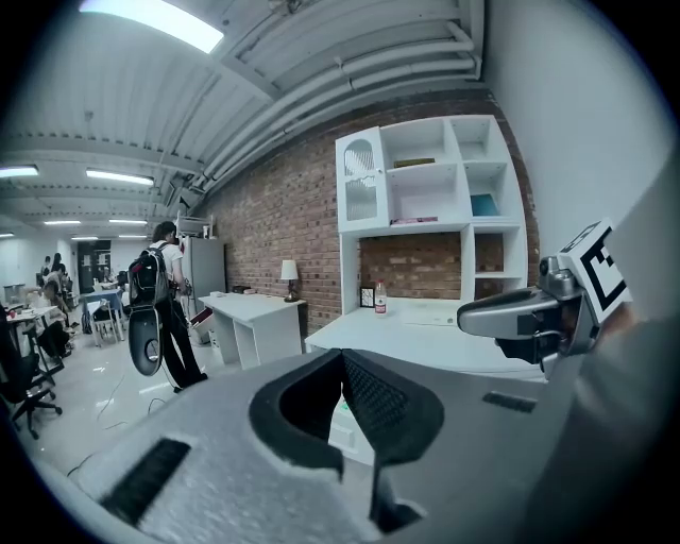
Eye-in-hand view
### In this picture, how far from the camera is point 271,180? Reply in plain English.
Roughly 167.0cm.

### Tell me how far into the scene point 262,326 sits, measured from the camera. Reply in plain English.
Around 107.0cm.

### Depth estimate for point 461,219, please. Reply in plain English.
It's about 66.0cm away.

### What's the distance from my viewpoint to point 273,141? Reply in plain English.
Its depth is about 156.4cm.

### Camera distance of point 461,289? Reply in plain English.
84.5cm from the camera.

